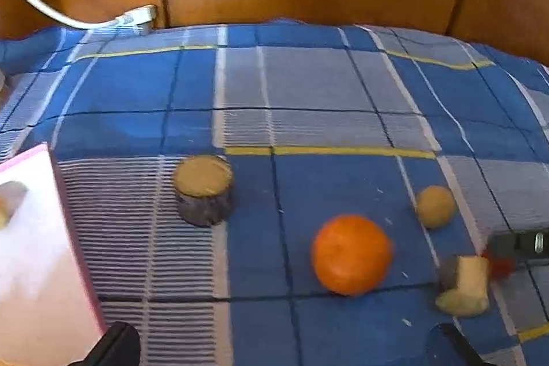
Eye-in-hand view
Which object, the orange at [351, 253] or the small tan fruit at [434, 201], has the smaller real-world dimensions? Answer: the small tan fruit
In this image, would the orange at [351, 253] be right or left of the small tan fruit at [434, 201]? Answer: left
